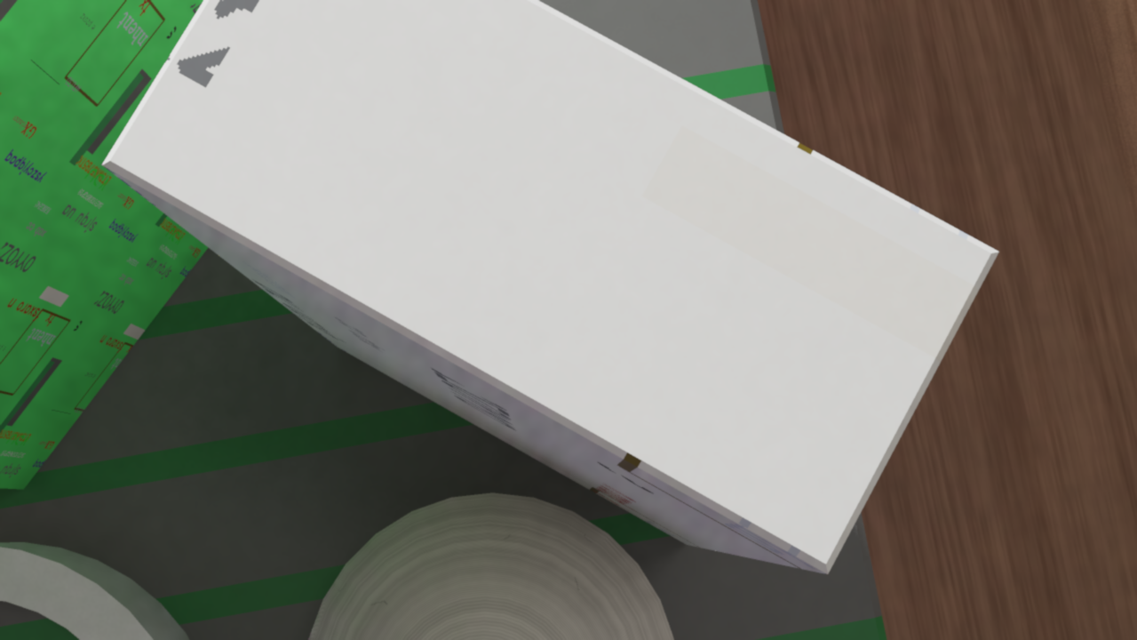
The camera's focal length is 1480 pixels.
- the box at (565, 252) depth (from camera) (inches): 6.2
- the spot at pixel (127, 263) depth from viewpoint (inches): 11.5
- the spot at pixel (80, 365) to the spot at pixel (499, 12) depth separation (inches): 5.7
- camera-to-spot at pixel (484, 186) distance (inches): 6.2
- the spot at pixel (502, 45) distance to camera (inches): 6.3
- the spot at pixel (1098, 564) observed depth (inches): 43.8
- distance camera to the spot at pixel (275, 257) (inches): 6.2
